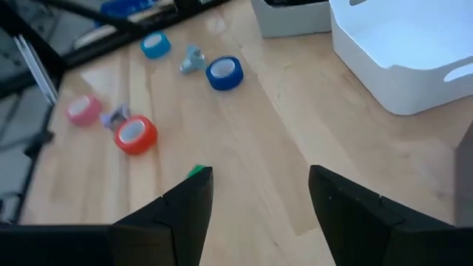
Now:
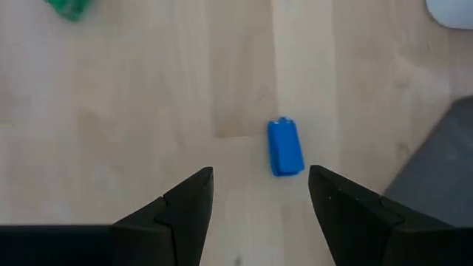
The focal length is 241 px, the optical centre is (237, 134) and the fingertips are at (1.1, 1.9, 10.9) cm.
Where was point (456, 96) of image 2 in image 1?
[454, 146]
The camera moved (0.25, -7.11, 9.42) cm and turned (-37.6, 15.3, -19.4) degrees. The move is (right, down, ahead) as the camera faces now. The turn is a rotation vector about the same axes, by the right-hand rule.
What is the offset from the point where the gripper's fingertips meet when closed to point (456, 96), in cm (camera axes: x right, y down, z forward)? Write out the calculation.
Match in image 1: (454, 146)
Lens distortion: small
Without the rotation = (454, 146) rotated by (37.6, -15.3, 19.4) degrees = (383, 47)
Shift in x = 383 - 456 = -73 px
Pixels from centre = 383 - 237 = 146 px
Depth = (focal length · move right - pixels from centre · move ahead) / shift = (241 · 0.25 - 146 · 9.42) / (-73) = (60.25 - 1375.32) / (-73) = -1315.07 / (-73) = 18.0 cm
Right of the camera ≈ 16.6 cm
Down from the camera ≈ -2.9 cm
From the fingertips = (right, down, depth) - fingertips = (16.6, -2.9, 18.0) - (1.1, 1.9, 10.9) = (15.5, -4.8, 7.1) cm
Is that point where the fingertips would close? no
